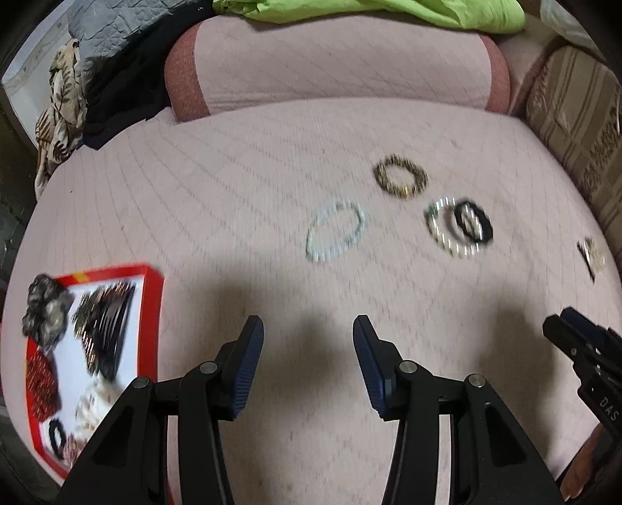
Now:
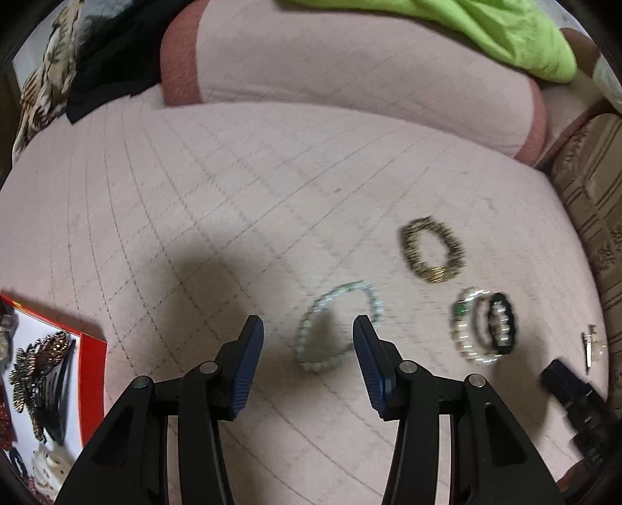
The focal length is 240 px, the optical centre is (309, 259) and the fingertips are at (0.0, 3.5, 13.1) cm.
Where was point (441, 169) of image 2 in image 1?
[406, 125]
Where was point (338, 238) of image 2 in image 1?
[328, 178]
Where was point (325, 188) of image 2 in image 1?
[315, 151]
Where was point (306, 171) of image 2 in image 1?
[300, 143]
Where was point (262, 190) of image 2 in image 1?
[270, 160]
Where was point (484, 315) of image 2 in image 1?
[456, 217]
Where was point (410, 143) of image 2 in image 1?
[379, 112]
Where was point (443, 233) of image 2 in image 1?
[408, 165]
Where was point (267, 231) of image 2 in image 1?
[278, 183]
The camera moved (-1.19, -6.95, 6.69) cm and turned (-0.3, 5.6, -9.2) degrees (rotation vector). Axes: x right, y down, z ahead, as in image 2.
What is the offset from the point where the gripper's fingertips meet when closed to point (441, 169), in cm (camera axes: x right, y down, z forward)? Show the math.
In image 1: (406, 125)
Lens distortion: too large to triangulate
Depth ≈ 24.5 cm
Right of the camera ≈ 16.1 cm
Down from the camera ≈ -11.1 cm
From the fingertips = (right, down, depth) - fingertips = (16.1, -11.1, 24.5) - (0.0, 3.5, 13.1) = (16.1, -14.6, 11.4) cm
Between the fingers? no
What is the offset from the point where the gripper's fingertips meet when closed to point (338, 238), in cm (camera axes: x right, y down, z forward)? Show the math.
In image 1: (328, 178)
Lens distortion: too large to triangulate
Depth ≈ 18.1 cm
Right of the camera = (x - centre x) × depth / focal length = (338 - 309) × 18.1 / 240 = 2.2 cm
Down from the camera = (y - centre y) × depth / focal length = (238 - 259) × 18.1 / 240 = -1.6 cm
From the fingertips = (right, down, depth) - fingertips = (2.2, -1.6, 18.1) - (0.0, 3.5, 13.1) = (2.2, -5.1, 5.0) cm
Between the fingers? no
